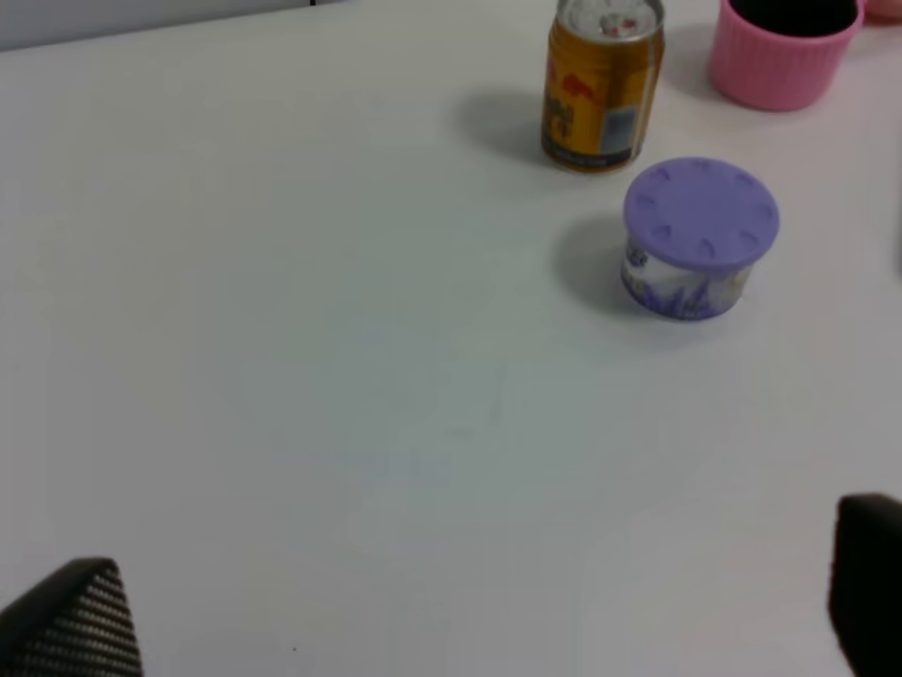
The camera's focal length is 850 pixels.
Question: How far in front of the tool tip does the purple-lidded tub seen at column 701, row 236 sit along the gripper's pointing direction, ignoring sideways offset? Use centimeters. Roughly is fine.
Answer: 32

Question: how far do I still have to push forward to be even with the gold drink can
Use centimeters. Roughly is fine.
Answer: 39

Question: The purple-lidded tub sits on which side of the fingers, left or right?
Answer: right

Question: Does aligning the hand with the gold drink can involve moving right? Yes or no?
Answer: yes

